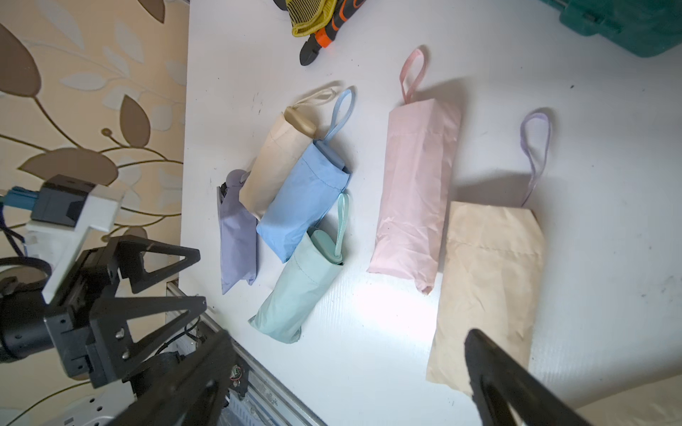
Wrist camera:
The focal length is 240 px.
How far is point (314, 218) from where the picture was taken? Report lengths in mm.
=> ~326 millimeters.
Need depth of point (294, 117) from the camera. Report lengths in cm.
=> ~33.3 centimeters.
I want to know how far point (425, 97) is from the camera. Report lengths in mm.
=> ~255 millimeters.
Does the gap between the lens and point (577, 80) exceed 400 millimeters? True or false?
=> False.
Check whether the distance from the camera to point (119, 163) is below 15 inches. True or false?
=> False.
